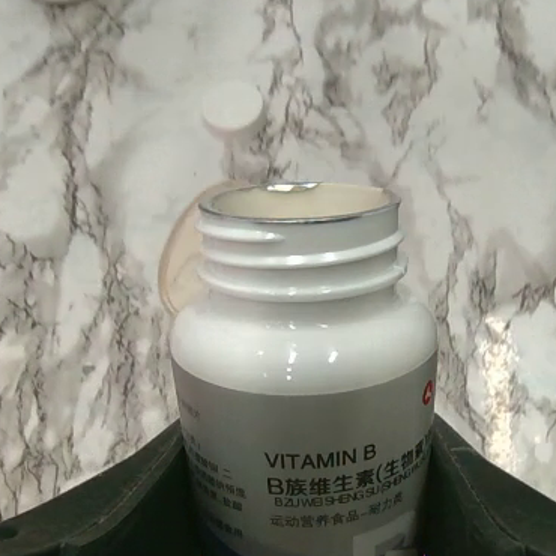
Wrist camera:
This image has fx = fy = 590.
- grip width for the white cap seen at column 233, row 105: 3.9 cm.
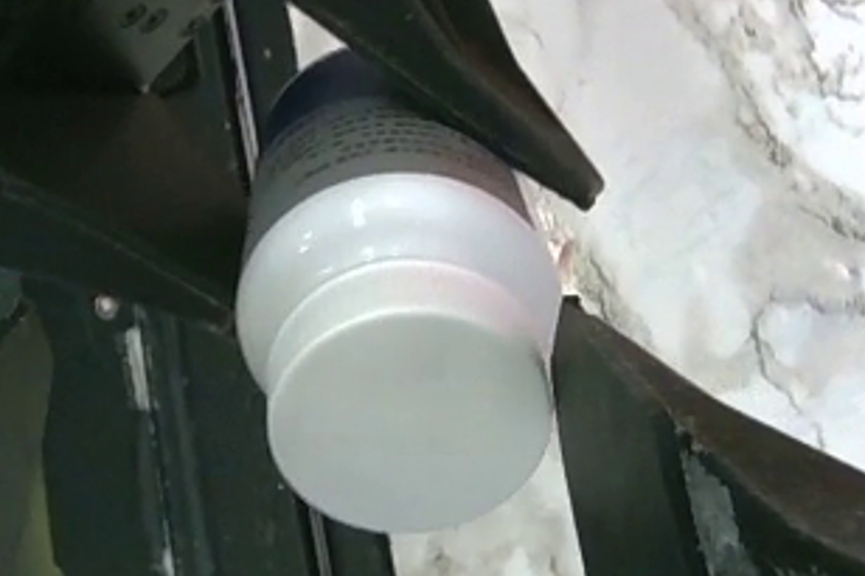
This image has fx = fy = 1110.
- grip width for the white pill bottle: 4.8 cm.
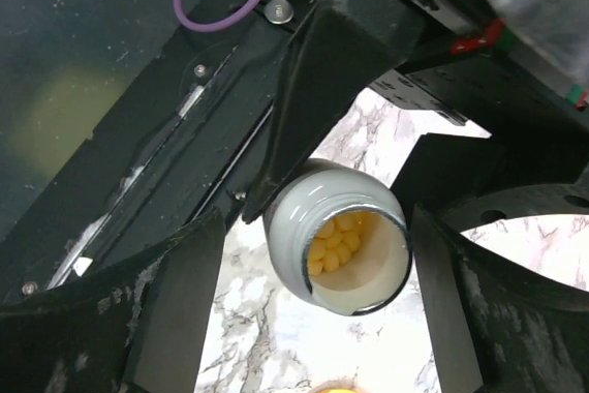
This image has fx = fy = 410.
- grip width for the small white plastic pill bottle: 5.3 cm.
